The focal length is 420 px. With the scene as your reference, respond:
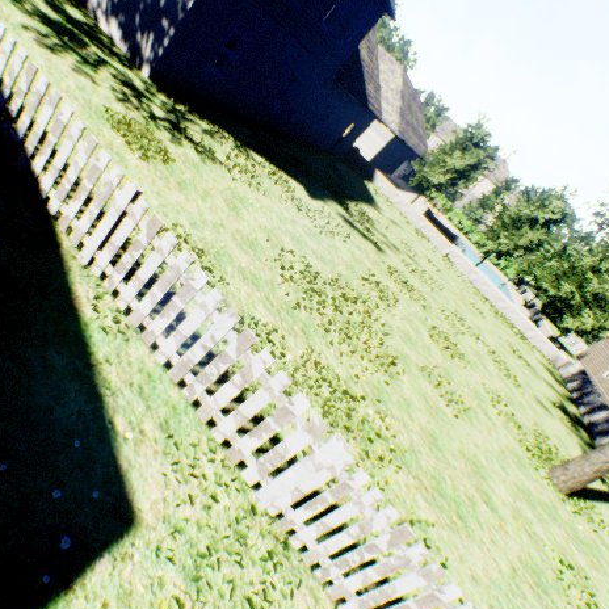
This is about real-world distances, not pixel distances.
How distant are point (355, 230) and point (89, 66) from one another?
35.3 ft

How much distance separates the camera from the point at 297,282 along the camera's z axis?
30.8 ft

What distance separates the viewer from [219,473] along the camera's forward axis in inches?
178

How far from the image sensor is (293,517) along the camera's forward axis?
4.57 metres

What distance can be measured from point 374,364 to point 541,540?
476cm

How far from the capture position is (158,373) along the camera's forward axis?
482 cm

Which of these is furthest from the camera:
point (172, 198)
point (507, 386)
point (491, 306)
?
point (491, 306)

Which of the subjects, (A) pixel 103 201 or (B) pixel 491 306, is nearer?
(A) pixel 103 201

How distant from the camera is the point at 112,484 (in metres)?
3.66

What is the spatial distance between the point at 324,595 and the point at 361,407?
3443mm

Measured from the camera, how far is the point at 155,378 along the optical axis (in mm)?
4743

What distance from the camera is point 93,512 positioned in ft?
11.2

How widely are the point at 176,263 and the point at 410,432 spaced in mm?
5959

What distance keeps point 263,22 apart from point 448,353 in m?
12.3

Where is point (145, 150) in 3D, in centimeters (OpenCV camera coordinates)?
(-335, -324, 823)

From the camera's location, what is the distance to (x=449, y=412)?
35.0ft

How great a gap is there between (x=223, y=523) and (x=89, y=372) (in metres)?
2.01

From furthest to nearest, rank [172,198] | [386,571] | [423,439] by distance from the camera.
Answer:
[423,439] > [172,198] > [386,571]

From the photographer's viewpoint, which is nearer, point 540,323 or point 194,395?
point 194,395

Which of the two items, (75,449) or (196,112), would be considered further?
(196,112)

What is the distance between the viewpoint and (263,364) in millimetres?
4332

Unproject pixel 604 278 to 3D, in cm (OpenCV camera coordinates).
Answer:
(1891, -183, 2910)

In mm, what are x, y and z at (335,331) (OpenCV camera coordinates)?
(599, 525, 9039)
